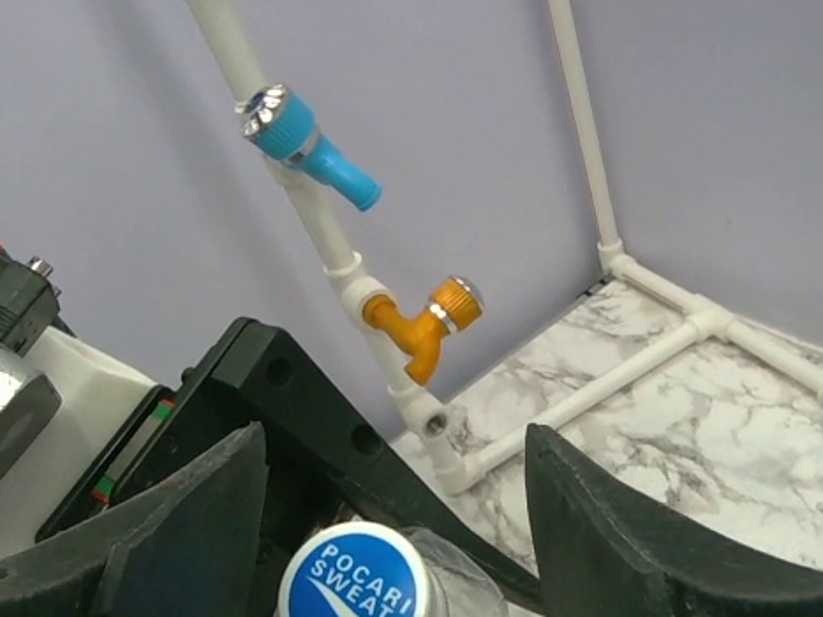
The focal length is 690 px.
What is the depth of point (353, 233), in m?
0.759
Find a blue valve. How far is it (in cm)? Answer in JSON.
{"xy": [312, 145], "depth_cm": 40.4}
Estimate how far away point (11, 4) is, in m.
0.525
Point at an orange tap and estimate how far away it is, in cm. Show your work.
Pixel: (427, 321)
Endpoints: (396, 342), (468, 286)
Span in pixels = sqrt((468 - 396)**2 + (342 - 286)**2) = 91 px
Real span ~ 6.9 cm
Distance from the camera = focal length * real span / span in pixels = 690 * 6.9 / 91 = 52.3 cm
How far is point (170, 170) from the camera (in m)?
0.632
